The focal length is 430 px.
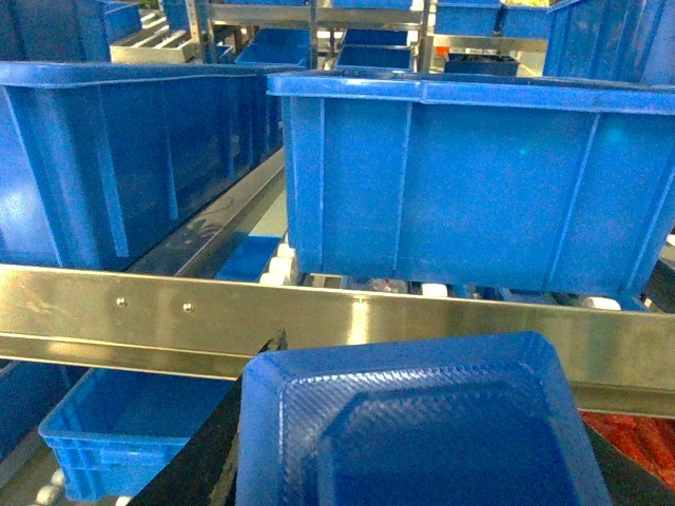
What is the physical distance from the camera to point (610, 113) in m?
0.300

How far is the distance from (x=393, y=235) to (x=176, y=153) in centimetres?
24.7

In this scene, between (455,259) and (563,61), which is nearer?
(455,259)

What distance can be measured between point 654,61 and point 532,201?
0.646 meters

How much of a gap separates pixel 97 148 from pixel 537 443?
368 mm

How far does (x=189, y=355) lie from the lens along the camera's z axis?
0.341m

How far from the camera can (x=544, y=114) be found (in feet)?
0.998

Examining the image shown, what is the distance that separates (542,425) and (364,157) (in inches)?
11.39

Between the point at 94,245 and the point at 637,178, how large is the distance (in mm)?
429

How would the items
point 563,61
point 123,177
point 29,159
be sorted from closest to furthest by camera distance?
point 29,159 → point 123,177 → point 563,61

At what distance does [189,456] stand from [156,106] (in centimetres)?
40.0

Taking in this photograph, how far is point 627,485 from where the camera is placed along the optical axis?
0.205 feet

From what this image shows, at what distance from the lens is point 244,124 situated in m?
0.641

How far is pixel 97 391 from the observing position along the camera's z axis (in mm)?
791

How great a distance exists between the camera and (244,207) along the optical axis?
53.2 centimetres

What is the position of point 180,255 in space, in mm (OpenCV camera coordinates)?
(-154, -8, 391)

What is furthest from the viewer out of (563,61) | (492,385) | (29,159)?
(563,61)

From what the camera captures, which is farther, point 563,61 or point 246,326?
point 563,61

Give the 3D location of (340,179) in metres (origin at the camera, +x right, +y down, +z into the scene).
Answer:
(-0.006, -0.067, 0.341)

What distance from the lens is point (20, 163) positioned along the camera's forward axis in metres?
0.307

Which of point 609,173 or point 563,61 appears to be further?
point 563,61

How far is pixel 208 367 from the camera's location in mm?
345

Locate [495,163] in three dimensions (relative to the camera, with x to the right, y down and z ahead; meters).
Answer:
(0.112, -0.076, 0.325)
